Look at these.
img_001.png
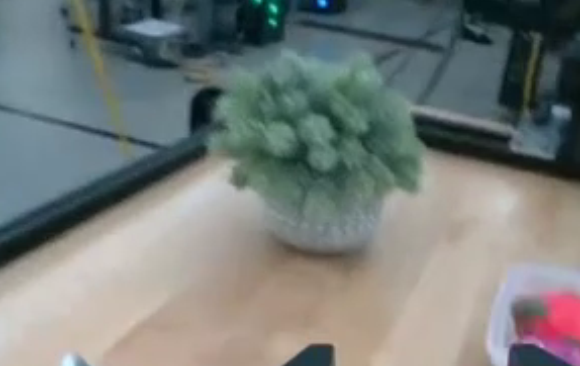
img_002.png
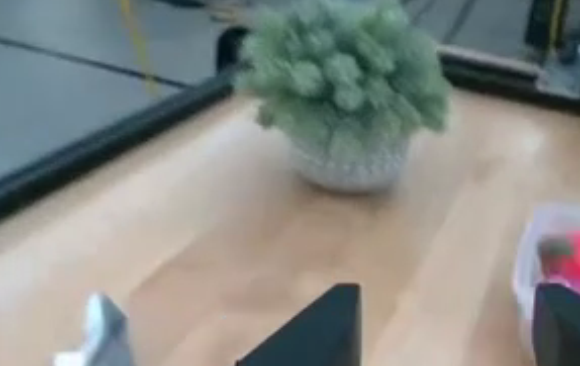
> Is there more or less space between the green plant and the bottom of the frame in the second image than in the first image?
More.
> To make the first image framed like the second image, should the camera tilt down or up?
Down.
